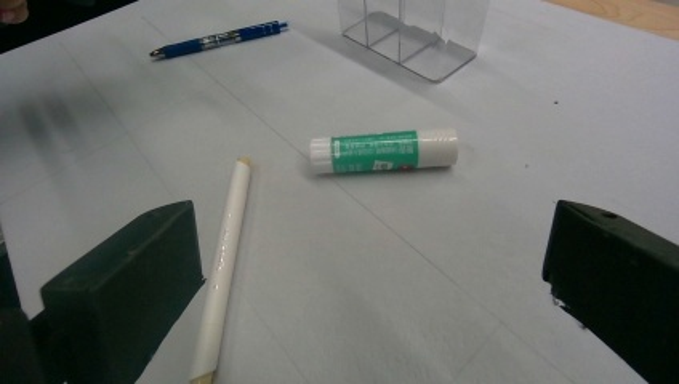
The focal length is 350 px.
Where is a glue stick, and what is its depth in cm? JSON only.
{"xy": [409, 149], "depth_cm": 22.4}
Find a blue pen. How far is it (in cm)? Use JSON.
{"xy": [269, 28], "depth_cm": 36.4}
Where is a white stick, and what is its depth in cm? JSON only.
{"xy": [205, 357], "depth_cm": 17.3}
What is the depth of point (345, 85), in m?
0.305
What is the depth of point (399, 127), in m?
0.268
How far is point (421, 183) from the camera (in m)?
0.234
